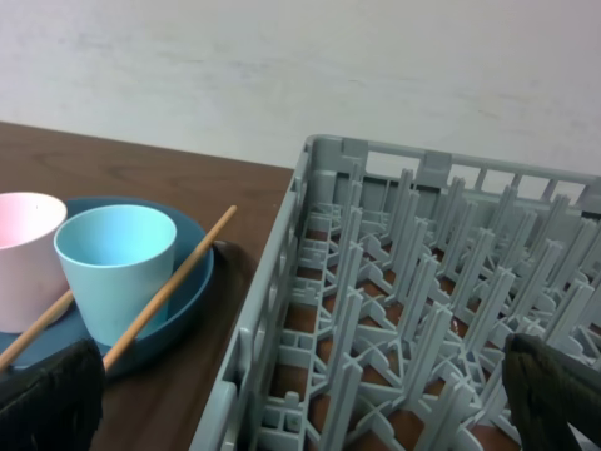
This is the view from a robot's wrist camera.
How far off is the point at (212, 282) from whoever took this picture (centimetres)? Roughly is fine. It's about 37 centimetres away.
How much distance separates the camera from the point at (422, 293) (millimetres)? About 292 millimetres from the camera.
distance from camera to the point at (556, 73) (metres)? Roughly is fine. I'd estimate 0.49 metres.
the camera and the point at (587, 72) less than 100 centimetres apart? Yes.
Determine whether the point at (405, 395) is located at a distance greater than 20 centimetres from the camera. Yes.
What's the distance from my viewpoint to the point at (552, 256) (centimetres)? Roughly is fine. It's 32 centimetres away.
